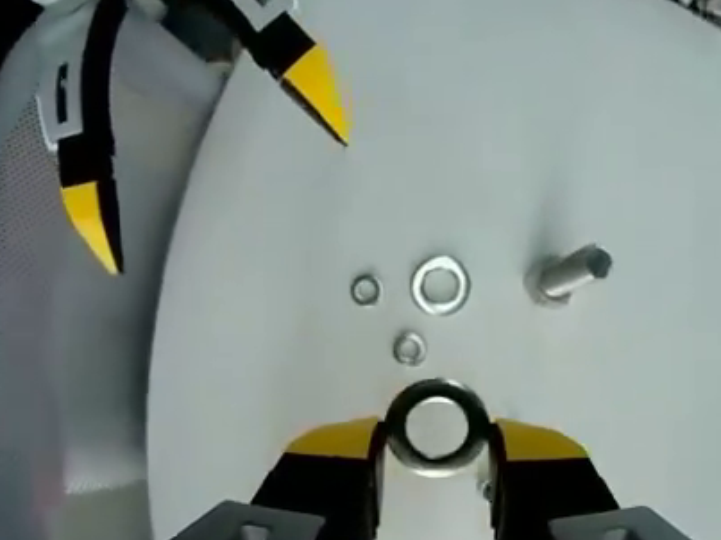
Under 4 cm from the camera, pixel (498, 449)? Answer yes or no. No
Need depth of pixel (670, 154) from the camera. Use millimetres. 225
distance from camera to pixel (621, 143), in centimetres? 23.0
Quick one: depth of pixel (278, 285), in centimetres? 23.4
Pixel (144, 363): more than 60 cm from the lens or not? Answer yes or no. No
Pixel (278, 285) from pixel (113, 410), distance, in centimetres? 16.5
